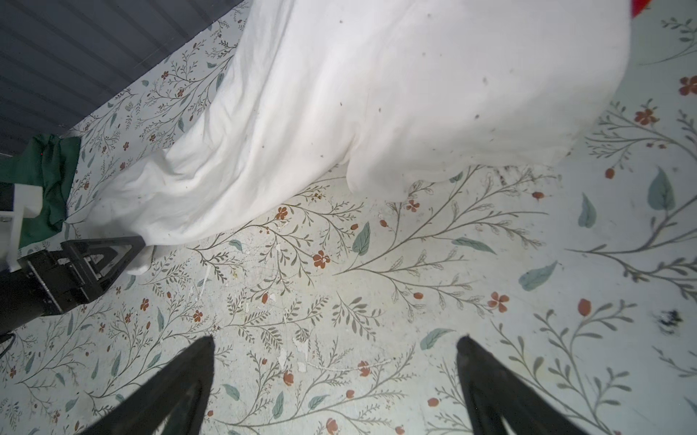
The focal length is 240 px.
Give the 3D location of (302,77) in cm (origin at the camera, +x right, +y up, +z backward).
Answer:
(-2.9, 10.8, -21.1)

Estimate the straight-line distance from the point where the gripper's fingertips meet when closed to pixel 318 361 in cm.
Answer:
17.3

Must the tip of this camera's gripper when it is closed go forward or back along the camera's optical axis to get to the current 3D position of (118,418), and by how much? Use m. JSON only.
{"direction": "back", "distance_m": 0.036}

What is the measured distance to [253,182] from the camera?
0.890ft

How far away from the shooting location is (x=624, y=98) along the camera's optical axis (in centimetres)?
20.0

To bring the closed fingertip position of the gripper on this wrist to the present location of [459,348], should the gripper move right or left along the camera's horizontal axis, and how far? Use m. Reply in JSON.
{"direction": "right", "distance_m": 0.050}

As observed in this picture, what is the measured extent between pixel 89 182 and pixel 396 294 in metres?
0.608

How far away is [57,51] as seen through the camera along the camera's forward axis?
45.5 cm

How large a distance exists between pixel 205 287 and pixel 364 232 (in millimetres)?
217

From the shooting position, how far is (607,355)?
0.171 meters

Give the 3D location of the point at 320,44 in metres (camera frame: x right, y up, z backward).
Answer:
(-0.013, 0.126, -0.195)

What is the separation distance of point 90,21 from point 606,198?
29.52 inches

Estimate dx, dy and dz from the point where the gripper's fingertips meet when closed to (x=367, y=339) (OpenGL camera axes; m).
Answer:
(0.031, -0.062, -0.136)

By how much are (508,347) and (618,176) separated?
0.498ft

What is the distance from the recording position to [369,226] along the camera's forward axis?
255 mm

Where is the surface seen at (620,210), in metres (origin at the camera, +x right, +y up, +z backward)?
(0.216, 0.001, -0.186)

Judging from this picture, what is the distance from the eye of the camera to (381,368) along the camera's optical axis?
220 millimetres

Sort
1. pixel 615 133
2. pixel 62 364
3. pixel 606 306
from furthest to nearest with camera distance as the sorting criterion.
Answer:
pixel 62 364 > pixel 615 133 > pixel 606 306

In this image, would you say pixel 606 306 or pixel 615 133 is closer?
pixel 606 306

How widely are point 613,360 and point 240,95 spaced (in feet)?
1.260

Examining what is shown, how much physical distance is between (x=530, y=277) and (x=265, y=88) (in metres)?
0.270

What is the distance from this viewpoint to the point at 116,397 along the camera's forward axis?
0.326 m

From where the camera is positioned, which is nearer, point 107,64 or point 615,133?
point 615,133

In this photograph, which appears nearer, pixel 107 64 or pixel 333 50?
pixel 333 50

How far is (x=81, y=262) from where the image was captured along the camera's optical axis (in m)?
0.264

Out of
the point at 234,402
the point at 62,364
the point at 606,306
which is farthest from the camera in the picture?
the point at 62,364

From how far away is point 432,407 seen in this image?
0.656ft
